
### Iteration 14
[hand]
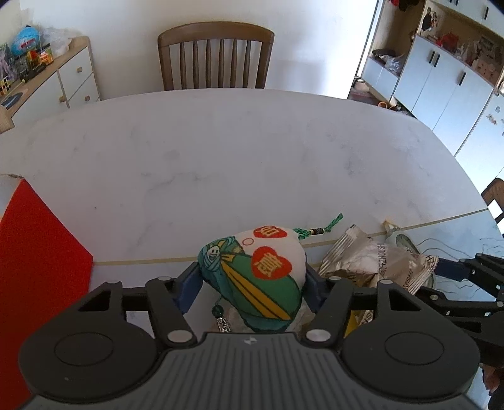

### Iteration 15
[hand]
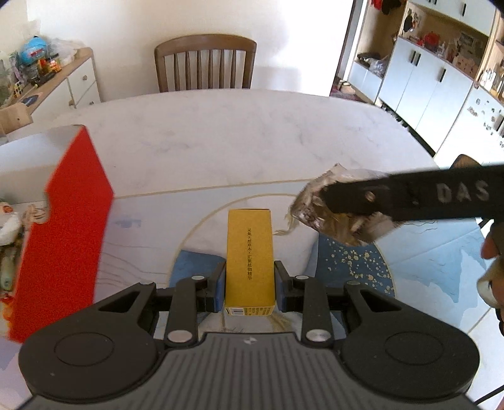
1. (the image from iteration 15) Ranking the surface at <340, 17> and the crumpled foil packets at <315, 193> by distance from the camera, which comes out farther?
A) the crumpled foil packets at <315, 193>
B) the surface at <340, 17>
B
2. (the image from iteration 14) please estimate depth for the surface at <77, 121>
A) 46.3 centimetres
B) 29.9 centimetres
B
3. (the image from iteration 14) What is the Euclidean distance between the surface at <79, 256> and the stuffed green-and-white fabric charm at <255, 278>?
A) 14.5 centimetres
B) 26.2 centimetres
A
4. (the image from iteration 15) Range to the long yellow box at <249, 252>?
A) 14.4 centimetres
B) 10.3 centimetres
A
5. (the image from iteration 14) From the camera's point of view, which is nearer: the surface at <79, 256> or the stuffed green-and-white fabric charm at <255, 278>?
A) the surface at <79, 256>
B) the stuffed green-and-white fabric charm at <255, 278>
B
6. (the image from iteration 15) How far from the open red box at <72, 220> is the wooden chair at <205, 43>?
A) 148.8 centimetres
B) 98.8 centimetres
B
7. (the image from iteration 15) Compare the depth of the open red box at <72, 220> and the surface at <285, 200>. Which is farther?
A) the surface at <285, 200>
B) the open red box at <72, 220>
A
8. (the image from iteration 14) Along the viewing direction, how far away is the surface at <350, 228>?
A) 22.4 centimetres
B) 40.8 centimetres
A
